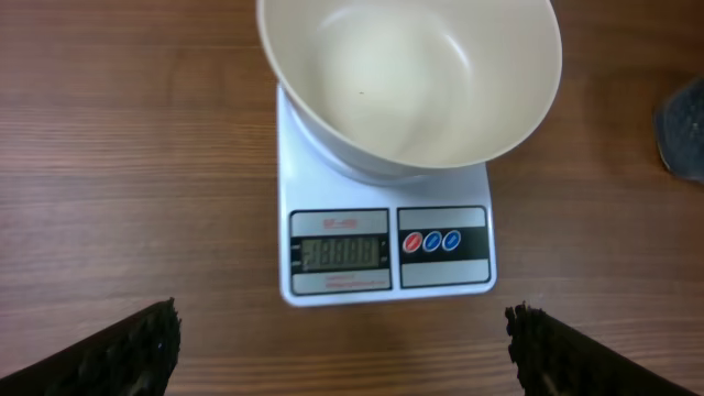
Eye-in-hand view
From the viewpoint of this photo, pixel (x=360, y=140) is 24.0cm away.
The image puts pixel (x=662, y=132) at a depth of 31.5cm.
The image puts pixel (x=216, y=69) at a depth of 27.1cm.
From the viewpoint of this photo, pixel (x=262, y=125) is 26.7cm away.
Pixel (x=321, y=101) appears at a camera distance of 23.7cm.
The image puts pixel (x=238, y=101) at a depth of 26.9cm.
Relative to the camera, pixel (x=385, y=352) sits at a depth of 24.5cm.
